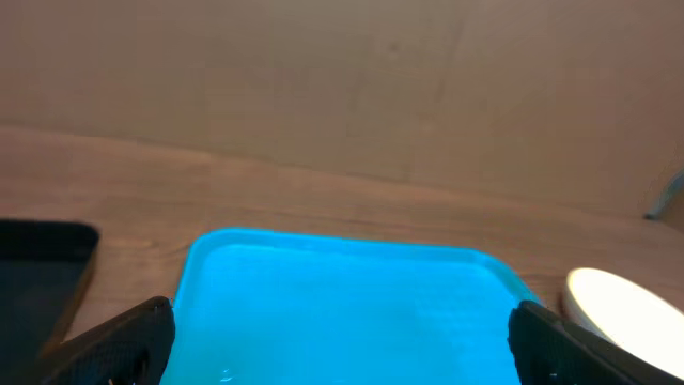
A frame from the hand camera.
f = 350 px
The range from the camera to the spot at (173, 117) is 0.562 m.
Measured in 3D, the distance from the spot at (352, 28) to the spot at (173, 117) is 0.321 m.
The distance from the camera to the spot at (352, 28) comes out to 0.546 m.
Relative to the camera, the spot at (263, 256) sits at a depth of 0.398 m.
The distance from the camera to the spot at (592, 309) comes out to 0.453 m.
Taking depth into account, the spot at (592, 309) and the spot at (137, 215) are 0.588 m apart.
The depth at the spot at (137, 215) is 0.409 m.
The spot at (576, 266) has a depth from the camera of 0.568 m.
